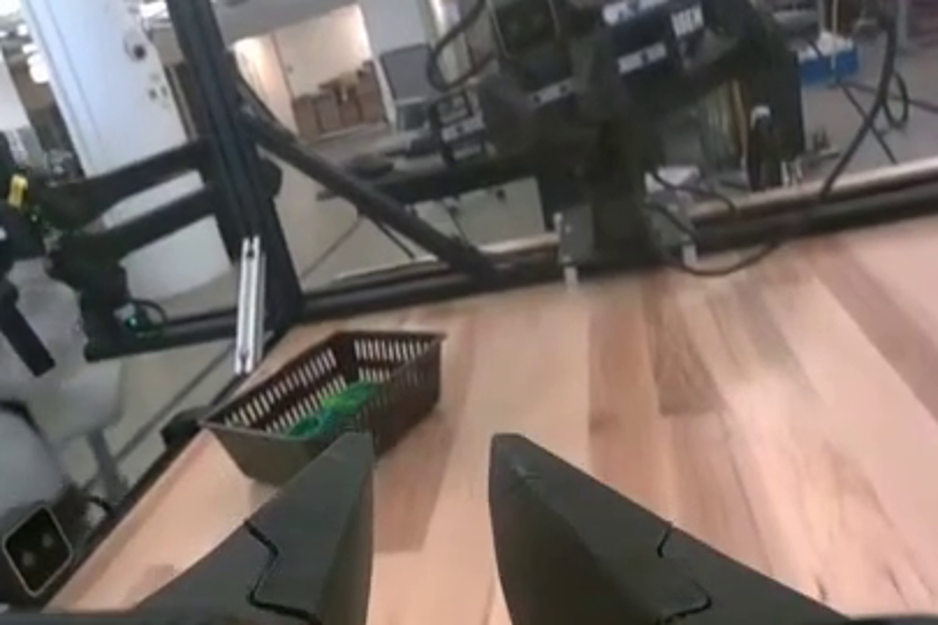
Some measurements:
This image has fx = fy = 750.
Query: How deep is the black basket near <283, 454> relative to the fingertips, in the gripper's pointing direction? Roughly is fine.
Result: Roughly 0.32 m
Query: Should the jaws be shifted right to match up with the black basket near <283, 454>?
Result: No
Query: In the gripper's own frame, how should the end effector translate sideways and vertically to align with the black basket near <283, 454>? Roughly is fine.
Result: Left by 0.06 m, then down by 0.18 m
